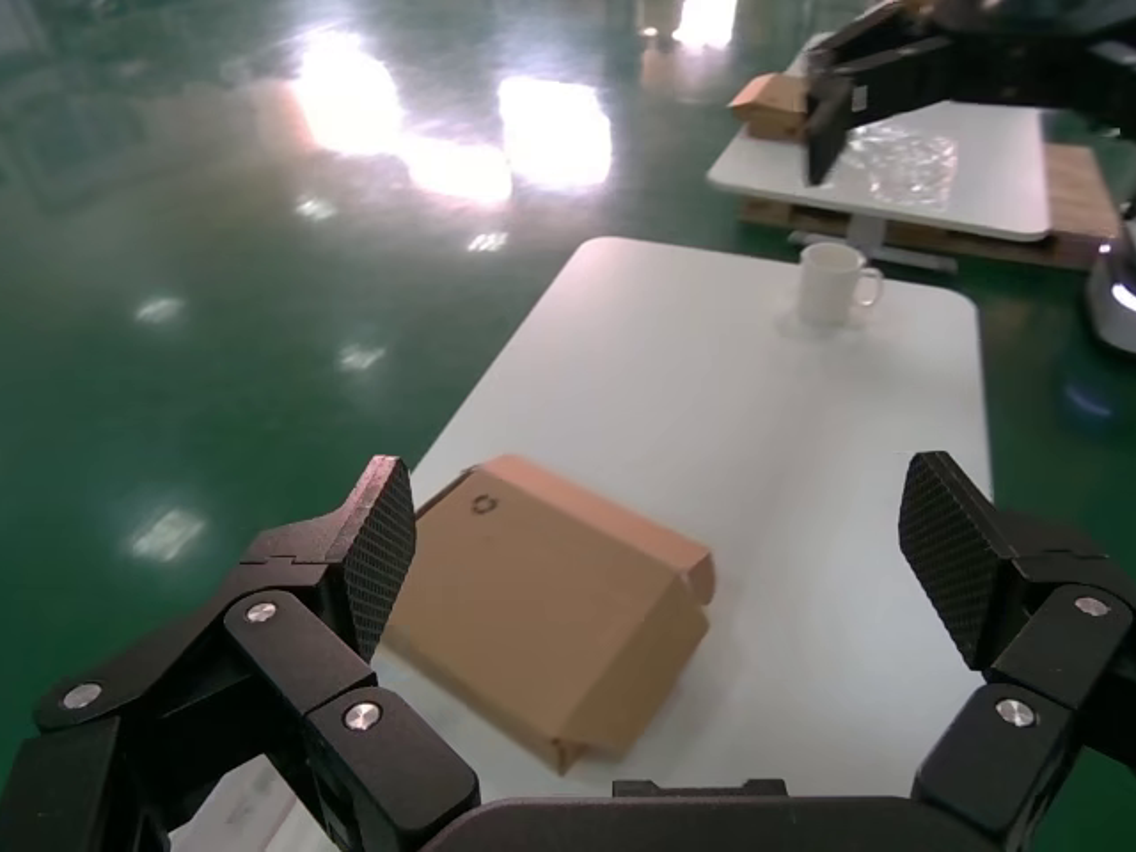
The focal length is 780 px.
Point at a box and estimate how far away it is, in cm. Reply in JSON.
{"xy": [549, 622], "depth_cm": 61.1}
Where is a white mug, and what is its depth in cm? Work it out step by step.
Location: (831, 265)
Opposite edges: (840, 244), (840, 323)
Size in the image = 323 - 244 = 79 px
Actual size ≈ 10.1 cm
Depth = focal length * actual size / size in the image = 780 * 10.1 / 79 = 99.7 cm
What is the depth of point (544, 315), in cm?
104.7
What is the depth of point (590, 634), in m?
0.599
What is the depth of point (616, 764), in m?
0.580
